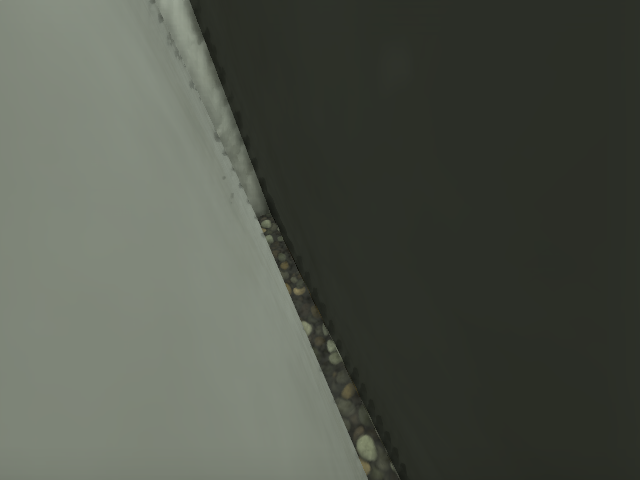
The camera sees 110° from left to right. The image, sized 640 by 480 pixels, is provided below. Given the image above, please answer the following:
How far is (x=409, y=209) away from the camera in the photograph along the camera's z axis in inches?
4.49

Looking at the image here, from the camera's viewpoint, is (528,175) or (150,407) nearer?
(150,407)

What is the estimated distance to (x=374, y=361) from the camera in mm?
352

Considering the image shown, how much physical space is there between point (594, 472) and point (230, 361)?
13.4 centimetres

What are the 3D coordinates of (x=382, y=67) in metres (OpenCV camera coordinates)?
(0.026, -0.071, 0.092)

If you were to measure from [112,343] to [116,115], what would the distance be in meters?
0.08

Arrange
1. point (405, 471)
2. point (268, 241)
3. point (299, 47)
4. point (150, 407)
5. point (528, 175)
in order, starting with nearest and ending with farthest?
point (150, 407)
point (528, 175)
point (299, 47)
point (405, 471)
point (268, 241)

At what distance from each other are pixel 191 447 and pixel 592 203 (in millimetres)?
101

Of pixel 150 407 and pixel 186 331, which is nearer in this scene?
pixel 150 407

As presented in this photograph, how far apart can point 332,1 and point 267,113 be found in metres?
0.26

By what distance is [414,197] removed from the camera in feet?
0.35

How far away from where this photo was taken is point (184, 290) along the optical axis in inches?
2.80

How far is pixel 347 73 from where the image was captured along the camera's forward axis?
0.379 ft

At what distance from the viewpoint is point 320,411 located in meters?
0.29

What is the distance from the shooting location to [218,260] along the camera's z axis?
0.12 meters

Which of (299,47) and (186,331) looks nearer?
(186,331)

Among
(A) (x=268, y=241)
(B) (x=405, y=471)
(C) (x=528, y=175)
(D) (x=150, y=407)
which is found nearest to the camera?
(D) (x=150, y=407)

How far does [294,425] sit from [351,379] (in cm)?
96.8

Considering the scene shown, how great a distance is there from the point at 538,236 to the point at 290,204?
46.2 centimetres

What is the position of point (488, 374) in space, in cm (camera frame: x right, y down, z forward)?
(8.2, 6.6, 11.0)

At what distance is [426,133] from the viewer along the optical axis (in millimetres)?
85

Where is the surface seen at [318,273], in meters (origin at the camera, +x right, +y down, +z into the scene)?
(-0.004, 0.081, 0.541)

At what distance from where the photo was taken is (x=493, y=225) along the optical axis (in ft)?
0.25
